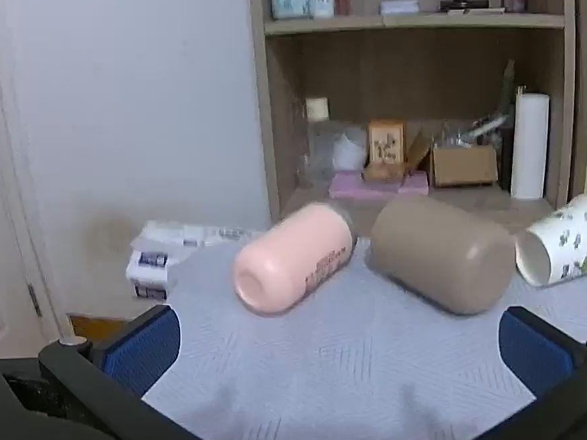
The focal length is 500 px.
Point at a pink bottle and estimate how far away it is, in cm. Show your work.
Location: (278, 268)
Edge pixels: (271, 229), (315, 288)
Apparent size = sqrt((315 - 271)**2 + (288 - 229)**2) = 74 px
Real size ~ 5.9 cm
Depth = focal length * real size / apparent size = 500 * 5.9 / 74 = 39.9 cm
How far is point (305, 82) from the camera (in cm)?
99.1
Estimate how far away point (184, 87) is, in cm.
114.5
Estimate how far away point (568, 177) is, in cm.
74.5
